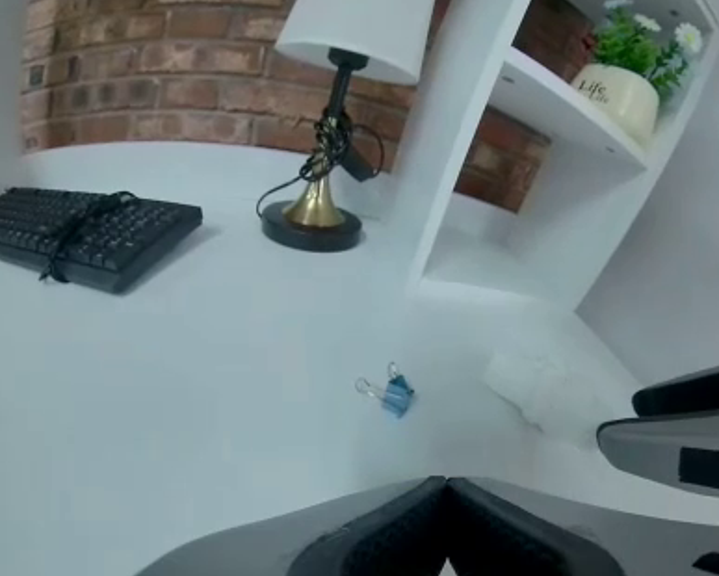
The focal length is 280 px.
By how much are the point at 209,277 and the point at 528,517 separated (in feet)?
0.977

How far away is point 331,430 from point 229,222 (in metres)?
0.323

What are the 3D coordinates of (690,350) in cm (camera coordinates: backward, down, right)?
(-32.5, 9.9, 68.4)

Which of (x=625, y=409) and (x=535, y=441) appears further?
(x=625, y=409)

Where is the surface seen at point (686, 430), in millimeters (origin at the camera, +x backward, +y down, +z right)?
(-56, 55, 133)

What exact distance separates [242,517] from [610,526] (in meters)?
0.151

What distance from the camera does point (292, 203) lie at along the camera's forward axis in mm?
400

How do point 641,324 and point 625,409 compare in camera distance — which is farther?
point 641,324

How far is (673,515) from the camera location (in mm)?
88

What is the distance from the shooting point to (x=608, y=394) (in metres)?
0.213

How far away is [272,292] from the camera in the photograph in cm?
26.7

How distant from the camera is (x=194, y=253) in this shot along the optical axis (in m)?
0.303

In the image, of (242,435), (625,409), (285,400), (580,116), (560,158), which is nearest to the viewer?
(242,435)

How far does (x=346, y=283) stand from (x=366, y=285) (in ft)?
0.071

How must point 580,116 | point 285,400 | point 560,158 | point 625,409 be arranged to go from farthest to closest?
point 560,158
point 580,116
point 625,409
point 285,400

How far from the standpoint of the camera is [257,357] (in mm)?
199

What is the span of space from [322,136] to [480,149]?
1.156 feet

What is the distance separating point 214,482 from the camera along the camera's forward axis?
123 millimetres

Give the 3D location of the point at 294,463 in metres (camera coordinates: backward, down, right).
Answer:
(-0.137, 0.092, -0.040)

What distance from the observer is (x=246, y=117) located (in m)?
0.476

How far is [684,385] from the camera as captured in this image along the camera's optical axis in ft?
0.314

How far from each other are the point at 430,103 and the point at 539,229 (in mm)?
293

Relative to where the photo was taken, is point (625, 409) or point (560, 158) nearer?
point (625, 409)
